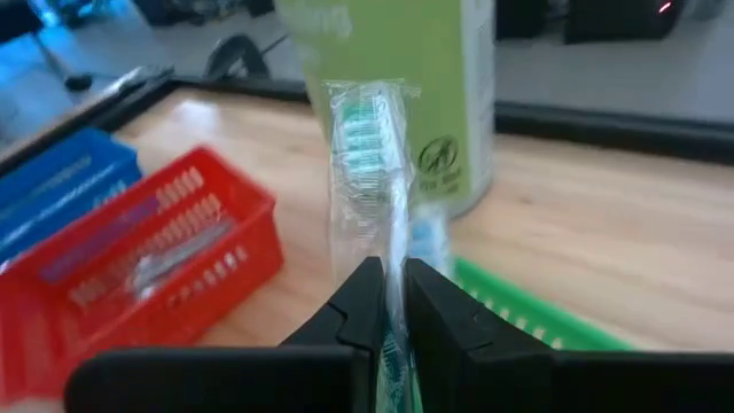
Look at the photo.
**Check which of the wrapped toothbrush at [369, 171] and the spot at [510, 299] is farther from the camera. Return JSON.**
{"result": "spot at [510, 299]"}

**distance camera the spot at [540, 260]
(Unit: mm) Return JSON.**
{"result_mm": 210}

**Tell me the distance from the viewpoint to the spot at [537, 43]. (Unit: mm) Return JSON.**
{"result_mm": 2025}

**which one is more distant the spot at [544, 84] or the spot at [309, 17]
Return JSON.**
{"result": "spot at [544, 84]"}

